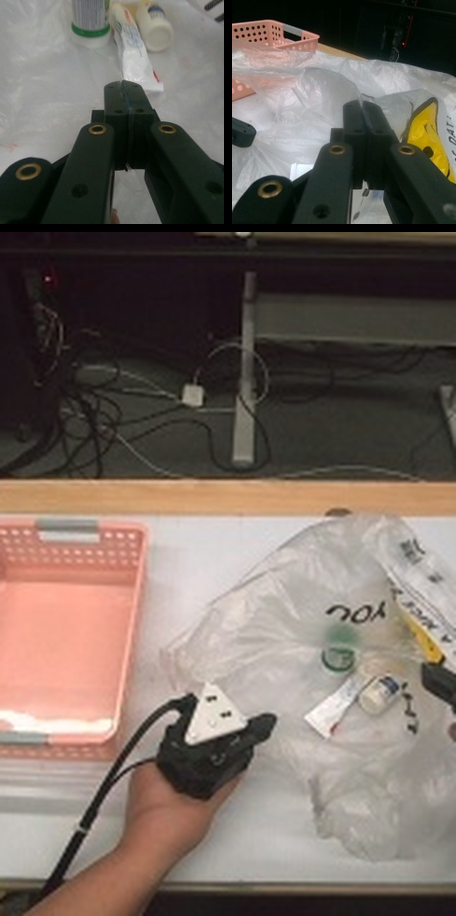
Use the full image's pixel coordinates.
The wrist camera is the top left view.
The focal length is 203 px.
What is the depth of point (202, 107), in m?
0.163
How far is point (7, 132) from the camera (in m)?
0.134
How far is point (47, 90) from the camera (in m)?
0.160
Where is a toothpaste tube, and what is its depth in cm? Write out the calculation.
Position in the image: (135, 56)
Edge pixels: (119, 56), (143, 45)
Size in pixels = sqrt((143 - 119)^2 + (56 - 45)^2) = 26 px
Real size: about 2.5 cm
Depth = focal length * real size / size in pixels = 203 * 2.5 / 26 = 19.5 cm
